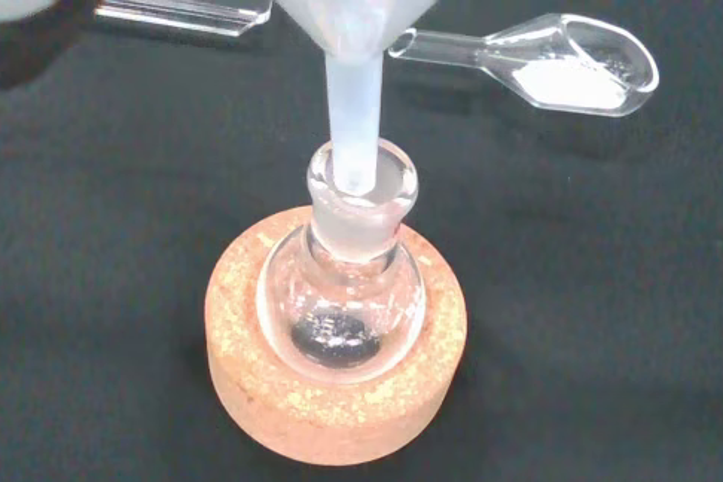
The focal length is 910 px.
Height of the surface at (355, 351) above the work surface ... 1.3 in
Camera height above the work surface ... 10.2 in
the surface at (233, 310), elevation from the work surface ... 1.2 in
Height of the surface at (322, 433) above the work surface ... 0.9 in
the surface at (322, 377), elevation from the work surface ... 1.2 in
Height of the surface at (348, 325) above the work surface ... 1.6 in
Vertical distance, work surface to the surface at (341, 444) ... 0.6 in
